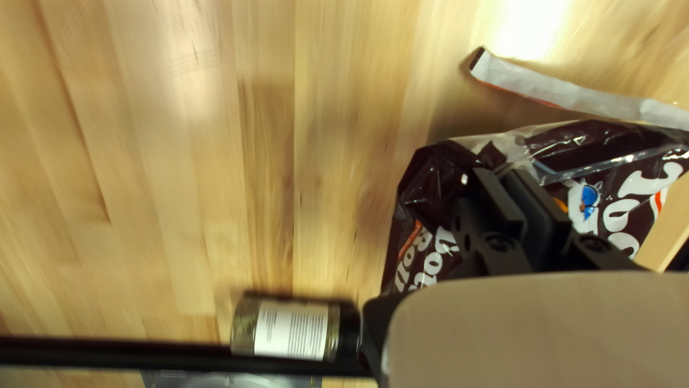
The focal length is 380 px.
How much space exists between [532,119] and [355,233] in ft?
0.50

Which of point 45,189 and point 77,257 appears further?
point 77,257

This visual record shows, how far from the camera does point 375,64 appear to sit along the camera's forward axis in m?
0.23

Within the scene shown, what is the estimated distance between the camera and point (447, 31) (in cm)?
22.4

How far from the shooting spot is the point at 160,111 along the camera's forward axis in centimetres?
24.8

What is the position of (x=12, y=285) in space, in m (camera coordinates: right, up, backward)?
(-0.289, -0.075, -0.332)

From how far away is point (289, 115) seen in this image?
25.1 cm

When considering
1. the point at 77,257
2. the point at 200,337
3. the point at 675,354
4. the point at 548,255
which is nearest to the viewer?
the point at 675,354

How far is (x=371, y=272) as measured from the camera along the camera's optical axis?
0.33 m

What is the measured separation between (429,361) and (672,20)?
0.27 metres

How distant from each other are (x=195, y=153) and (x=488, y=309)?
240 millimetres

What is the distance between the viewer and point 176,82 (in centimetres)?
23.8

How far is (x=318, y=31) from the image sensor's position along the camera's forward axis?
223mm

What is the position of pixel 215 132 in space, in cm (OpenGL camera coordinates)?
(-8.7, 4.5, -25.7)

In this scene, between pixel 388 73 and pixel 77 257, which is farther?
pixel 77 257

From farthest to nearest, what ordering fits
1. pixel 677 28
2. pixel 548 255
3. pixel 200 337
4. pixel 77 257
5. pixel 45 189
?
pixel 200 337 → pixel 77 257 → pixel 45 189 → pixel 677 28 → pixel 548 255

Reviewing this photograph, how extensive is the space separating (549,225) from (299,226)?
0.694 feet

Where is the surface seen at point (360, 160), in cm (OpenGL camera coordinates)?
(1.1, 2.7, -27.1)

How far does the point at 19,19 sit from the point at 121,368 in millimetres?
304

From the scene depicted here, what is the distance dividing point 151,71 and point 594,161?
247 millimetres

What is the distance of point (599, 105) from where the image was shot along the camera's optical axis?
0.787 ft

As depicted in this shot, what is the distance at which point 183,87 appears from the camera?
240mm
